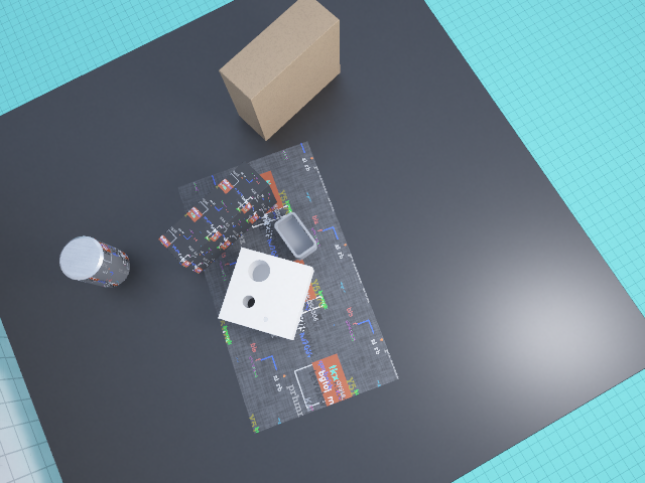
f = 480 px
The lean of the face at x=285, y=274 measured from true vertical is 90°.
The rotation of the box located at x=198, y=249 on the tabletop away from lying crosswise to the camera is 44°.
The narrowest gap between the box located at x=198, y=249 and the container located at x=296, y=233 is 3.5 cm.
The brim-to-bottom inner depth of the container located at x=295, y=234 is 2.4 cm.
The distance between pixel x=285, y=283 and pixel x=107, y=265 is 30.1 cm.
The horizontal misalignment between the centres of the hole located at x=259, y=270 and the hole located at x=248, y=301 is 5.6 cm.
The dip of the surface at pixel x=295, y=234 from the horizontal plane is 0°.
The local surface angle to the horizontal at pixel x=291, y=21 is 0°.
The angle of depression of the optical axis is 77°.
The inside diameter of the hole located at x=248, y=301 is 2.2 cm.
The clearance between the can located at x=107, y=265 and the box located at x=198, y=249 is 9.2 cm.
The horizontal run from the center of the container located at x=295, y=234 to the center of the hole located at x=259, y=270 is 9.1 cm.
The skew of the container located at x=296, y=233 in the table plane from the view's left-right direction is 55°.
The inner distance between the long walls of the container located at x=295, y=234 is 3.7 cm.
